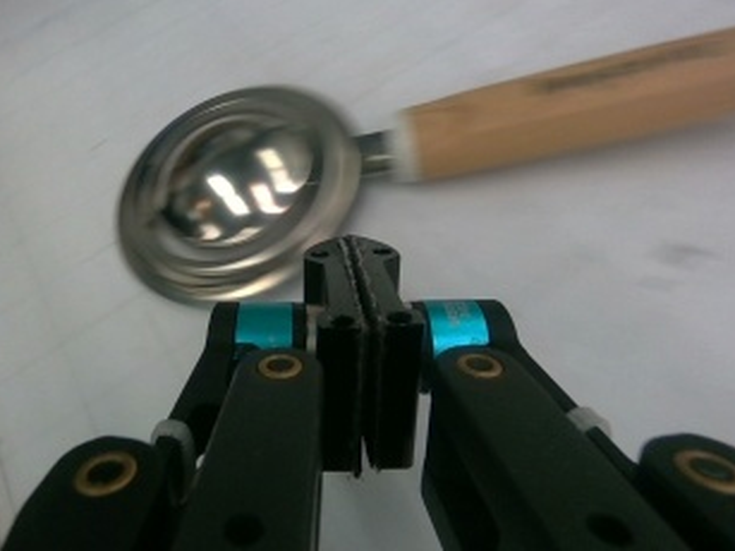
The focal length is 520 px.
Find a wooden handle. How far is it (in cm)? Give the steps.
Location: (640, 92)
Edges: (591, 62), (609, 142)
Size in the image = sqrt((609 - 591)^2 + (142 - 62)^2) = 82 px
True size: about 1.9 cm
Distance = focal length * true size / size in the image = 520 * 1.9 / 82 = 12.0 cm
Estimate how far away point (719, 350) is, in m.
0.108
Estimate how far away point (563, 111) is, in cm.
12.1
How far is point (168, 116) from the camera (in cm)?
17.3
